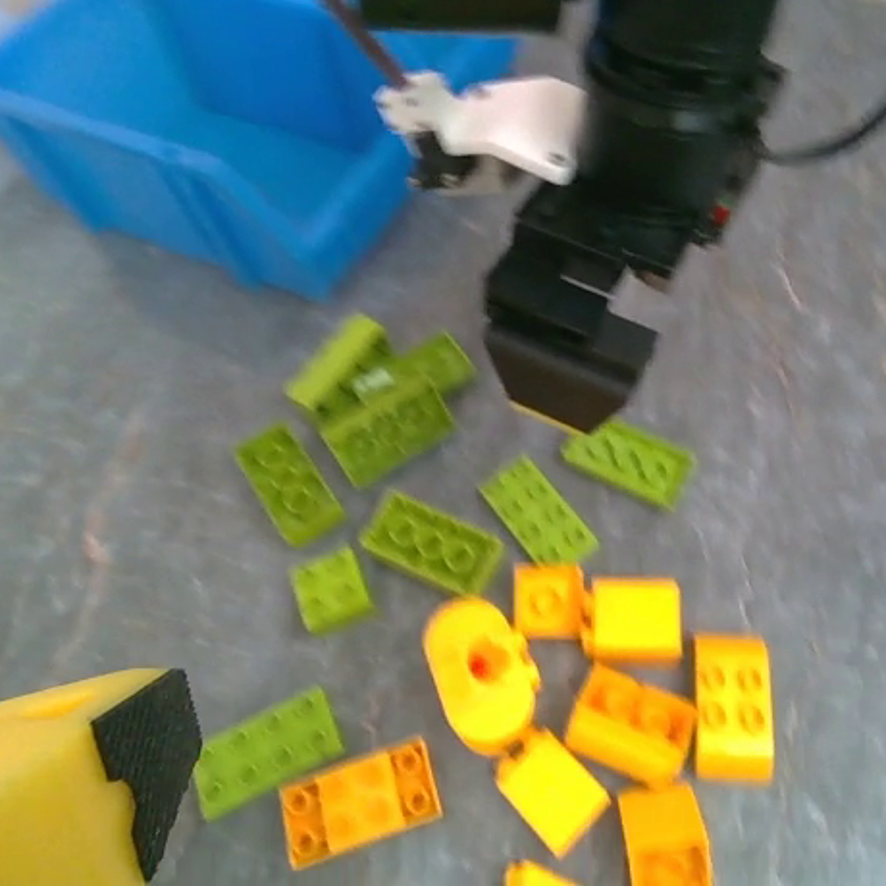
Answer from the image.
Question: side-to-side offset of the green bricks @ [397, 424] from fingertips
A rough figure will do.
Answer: Maybe 3 inches left.

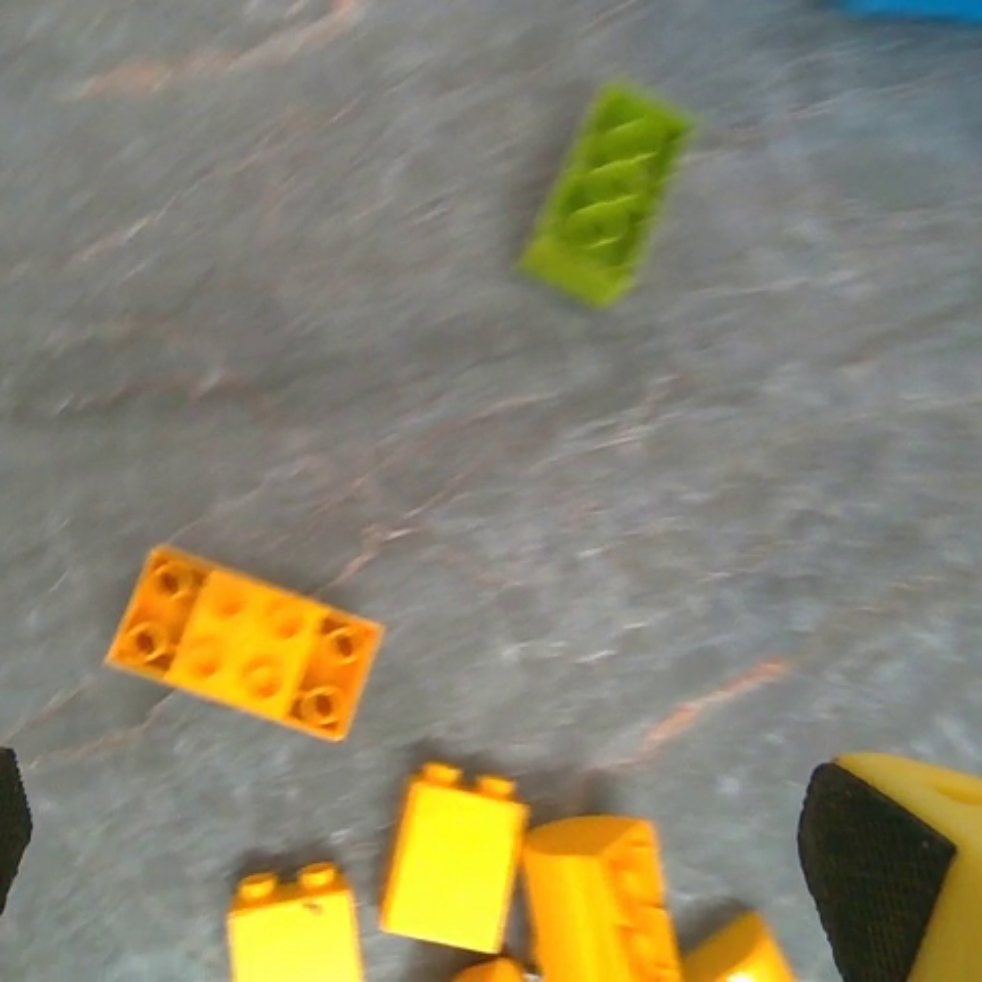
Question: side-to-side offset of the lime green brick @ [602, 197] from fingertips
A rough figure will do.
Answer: Maybe 2 inches right.

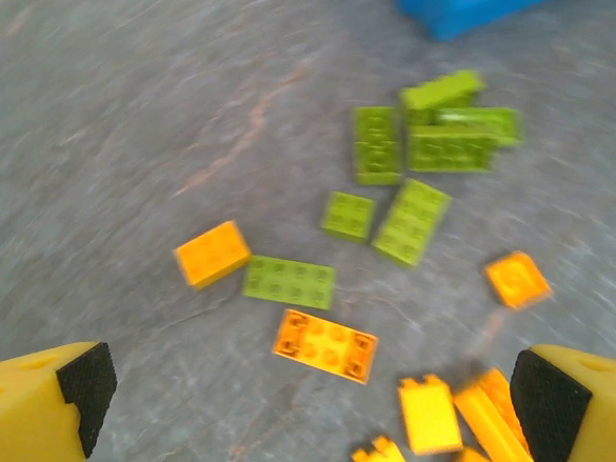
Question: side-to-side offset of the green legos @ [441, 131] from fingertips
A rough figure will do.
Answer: Maybe 4 inches right.

